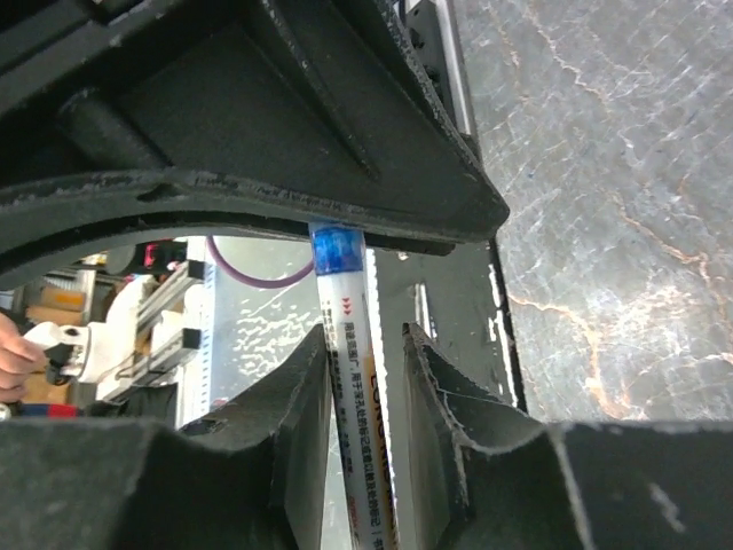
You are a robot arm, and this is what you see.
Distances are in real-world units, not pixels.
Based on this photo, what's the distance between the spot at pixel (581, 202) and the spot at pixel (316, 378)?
approximately 24.2 cm
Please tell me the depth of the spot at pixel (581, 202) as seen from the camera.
approximately 29.1 cm
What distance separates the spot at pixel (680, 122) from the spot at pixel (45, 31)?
approximately 28.2 cm
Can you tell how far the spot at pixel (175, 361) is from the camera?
approximately 74.3 cm
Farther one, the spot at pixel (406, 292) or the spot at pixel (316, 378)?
the spot at pixel (406, 292)
